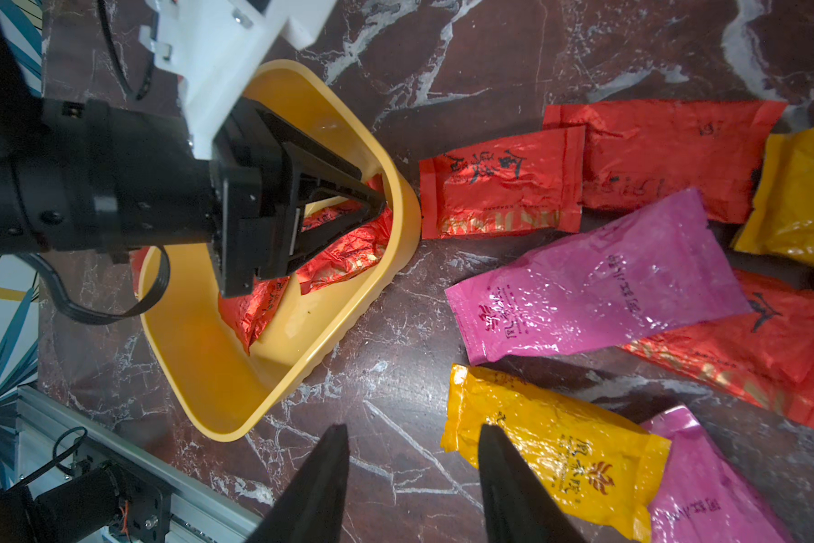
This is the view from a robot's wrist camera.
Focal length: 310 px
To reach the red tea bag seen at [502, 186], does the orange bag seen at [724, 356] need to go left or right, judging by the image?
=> left
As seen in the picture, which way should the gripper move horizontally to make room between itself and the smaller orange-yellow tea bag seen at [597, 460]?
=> left
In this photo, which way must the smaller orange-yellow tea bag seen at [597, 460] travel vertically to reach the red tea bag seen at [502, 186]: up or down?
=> up
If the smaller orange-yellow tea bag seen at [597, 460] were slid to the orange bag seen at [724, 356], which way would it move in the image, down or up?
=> up
